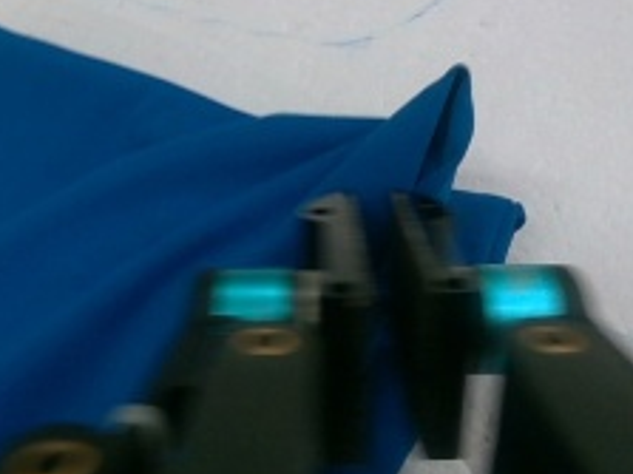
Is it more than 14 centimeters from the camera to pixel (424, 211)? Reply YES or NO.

NO

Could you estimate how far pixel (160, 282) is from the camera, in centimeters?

Estimated at 12.3 centimeters.

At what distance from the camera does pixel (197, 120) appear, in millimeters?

The depth is 160 millimeters.

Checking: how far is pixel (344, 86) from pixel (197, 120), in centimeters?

My estimate is 3.9 centimeters.

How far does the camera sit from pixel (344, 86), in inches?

Maybe 6.4 inches.

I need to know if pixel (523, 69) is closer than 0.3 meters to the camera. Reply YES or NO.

YES

